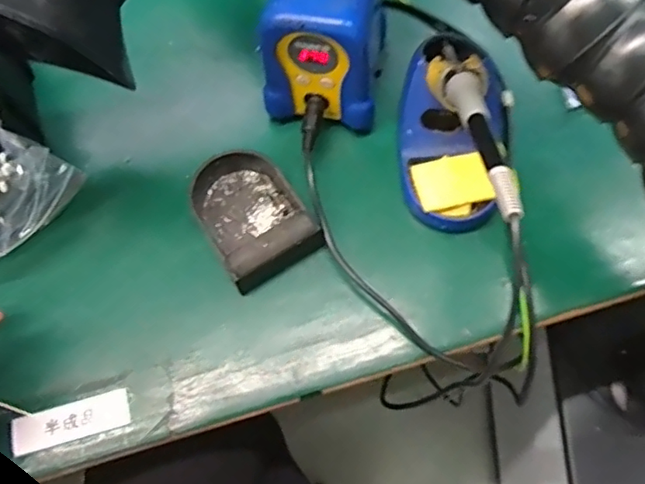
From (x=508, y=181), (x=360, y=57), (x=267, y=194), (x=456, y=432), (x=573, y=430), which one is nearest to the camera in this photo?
(x=508, y=181)

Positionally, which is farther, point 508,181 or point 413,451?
point 413,451

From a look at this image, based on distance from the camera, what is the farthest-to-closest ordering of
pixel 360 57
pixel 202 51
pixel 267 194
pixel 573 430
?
pixel 573 430
pixel 202 51
pixel 267 194
pixel 360 57

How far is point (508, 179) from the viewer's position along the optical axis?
31.8 cm

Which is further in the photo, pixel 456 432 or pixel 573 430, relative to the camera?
pixel 456 432

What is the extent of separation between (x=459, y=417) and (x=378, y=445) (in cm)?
16.4

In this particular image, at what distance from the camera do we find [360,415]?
109.7 cm

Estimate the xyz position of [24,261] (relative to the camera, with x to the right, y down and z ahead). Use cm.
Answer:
(-23.9, 1.6, 46.7)

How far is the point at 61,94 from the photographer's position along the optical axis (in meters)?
0.522

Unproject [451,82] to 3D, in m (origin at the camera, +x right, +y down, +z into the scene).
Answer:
(0.090, -0.112, 0.399)

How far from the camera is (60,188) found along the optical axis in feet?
1.453

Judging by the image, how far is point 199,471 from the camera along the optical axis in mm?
478

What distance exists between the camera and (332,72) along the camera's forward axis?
1.435 ft

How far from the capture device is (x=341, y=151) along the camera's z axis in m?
0.496

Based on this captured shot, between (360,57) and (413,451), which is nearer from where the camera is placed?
(360,57)

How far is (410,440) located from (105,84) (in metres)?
0.856

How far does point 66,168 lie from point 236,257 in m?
0.150

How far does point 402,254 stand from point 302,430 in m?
0.700

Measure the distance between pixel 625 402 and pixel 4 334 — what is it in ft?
2.112

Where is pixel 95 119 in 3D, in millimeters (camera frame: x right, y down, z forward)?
(-214, -116, 547)

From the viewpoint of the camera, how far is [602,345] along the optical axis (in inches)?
27.74

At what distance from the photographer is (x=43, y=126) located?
53.5cm

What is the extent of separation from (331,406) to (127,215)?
711 mm
